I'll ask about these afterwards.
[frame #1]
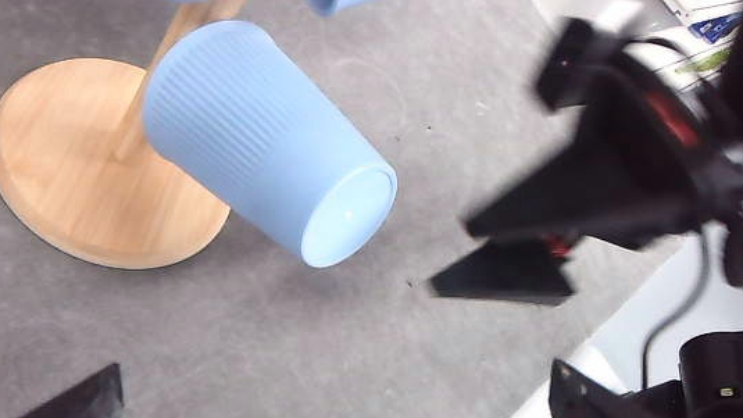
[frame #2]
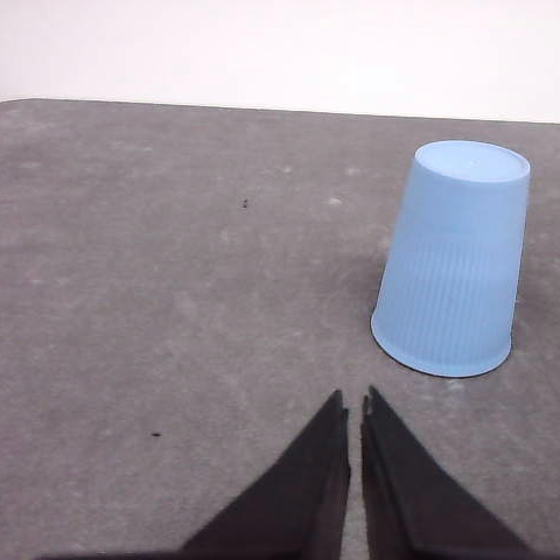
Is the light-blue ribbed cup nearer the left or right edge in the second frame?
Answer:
Right.
